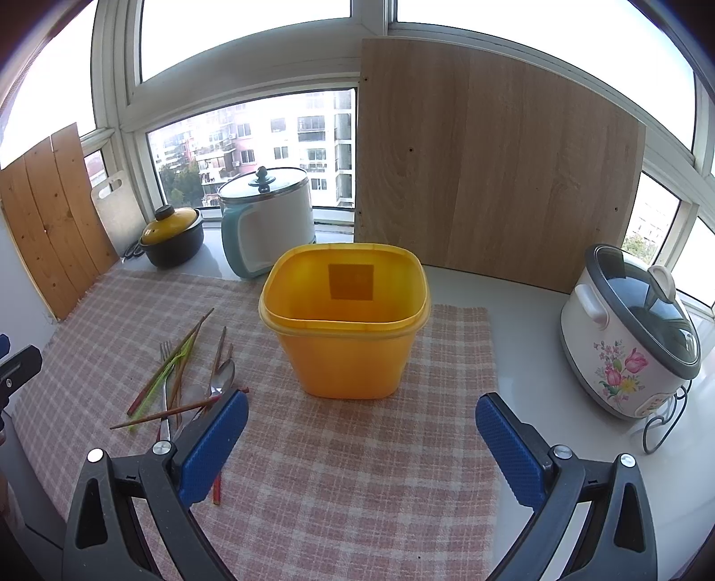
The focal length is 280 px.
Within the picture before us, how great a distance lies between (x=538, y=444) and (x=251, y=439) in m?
0.303

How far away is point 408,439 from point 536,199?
0.416 m

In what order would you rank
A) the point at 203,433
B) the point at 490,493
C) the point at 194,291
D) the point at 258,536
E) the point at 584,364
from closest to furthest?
the point at 203,433, the point at 258,536, the point at 490,493, the point at 584,364, the point at 194,291

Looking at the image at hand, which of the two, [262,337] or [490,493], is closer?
[490,493]

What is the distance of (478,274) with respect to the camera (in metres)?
0.475

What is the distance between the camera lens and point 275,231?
1.388 feet

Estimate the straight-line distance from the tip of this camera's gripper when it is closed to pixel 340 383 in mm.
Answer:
150

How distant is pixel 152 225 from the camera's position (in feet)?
1.539

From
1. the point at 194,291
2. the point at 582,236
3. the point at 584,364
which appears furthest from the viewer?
the point at 194,291

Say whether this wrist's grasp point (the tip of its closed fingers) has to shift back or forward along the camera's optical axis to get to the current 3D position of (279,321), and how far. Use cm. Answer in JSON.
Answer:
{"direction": "forward", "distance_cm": 7.4}

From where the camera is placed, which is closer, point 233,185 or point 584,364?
point 584,364

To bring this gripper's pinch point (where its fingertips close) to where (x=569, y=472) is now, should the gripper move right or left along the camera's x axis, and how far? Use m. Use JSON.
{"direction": "right", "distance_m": 0.062}

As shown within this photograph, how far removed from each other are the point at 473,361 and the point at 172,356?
453mm

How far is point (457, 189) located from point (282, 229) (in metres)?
0.293

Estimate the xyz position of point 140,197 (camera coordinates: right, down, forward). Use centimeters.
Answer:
(-69.6, -36.0, 61.2)

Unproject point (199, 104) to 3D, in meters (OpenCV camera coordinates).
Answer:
(-0.339, -0.434, 0.382)

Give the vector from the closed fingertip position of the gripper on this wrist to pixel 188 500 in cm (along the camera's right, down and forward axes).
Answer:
(-5.4, 2.2, -7.2)

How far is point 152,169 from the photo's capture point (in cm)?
56.7

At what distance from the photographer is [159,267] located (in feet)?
1.708

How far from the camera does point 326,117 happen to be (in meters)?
0.452

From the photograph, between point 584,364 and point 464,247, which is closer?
point 584,364

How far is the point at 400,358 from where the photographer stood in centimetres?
24.5

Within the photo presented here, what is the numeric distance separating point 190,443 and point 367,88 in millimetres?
470

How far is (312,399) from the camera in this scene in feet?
1.059

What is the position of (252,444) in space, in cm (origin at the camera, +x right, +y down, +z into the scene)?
(-12.5, 15.7, 27.7)

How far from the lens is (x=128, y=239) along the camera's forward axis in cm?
63.1

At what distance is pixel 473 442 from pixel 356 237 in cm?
37.8
